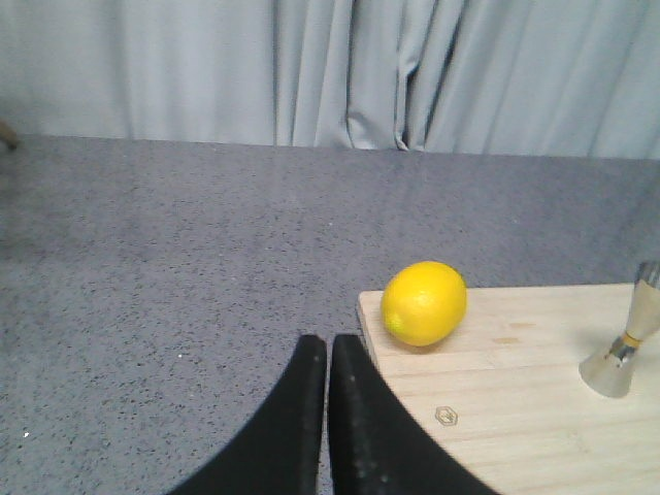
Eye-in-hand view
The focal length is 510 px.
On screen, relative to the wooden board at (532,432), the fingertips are higher.
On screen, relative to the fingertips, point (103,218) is higher.
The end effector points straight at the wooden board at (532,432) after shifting 15.6 cm to the right and 20.9 cm down.
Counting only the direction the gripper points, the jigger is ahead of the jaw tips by 25.3 cm.
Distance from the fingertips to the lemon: 30.3 cm.
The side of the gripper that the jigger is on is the right.
